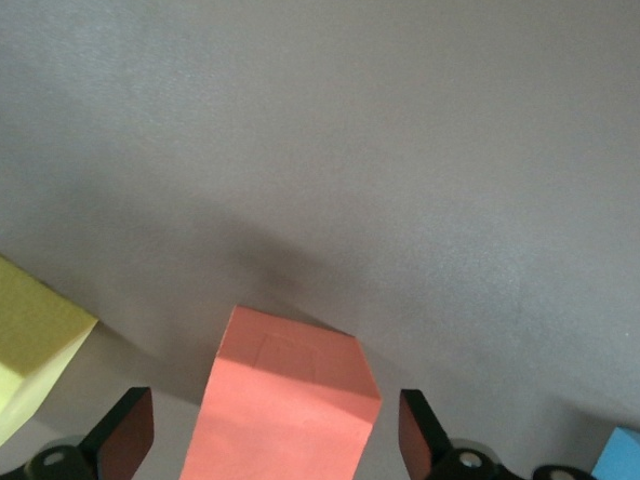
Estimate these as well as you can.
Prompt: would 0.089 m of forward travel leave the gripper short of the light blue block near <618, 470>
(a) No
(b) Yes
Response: (a)

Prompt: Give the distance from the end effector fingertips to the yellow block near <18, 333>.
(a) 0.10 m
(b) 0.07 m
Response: (a)

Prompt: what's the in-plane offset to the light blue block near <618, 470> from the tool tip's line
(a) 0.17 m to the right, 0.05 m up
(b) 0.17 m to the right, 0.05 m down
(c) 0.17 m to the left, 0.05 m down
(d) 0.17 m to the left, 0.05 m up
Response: (b)

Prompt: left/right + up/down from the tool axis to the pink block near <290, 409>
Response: 0.01 m to the right, 0.01 m up

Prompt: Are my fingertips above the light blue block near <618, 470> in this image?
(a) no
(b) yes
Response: (b)

